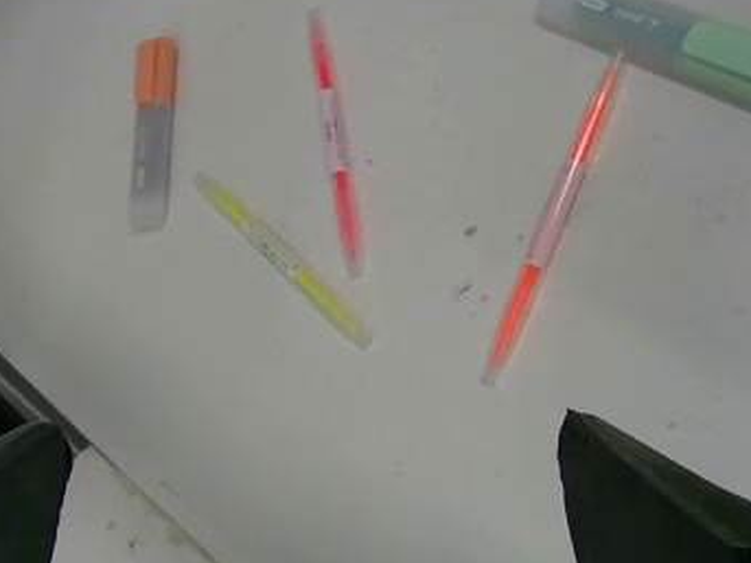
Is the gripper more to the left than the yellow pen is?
no

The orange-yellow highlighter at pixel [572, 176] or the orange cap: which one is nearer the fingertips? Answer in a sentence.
The orange-yellow highlighter is the nearer one.

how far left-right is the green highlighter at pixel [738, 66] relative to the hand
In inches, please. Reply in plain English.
For the green highlighter at pixel [738, 66]: 6.3 inches to the right.

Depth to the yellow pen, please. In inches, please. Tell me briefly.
18.2 inches.

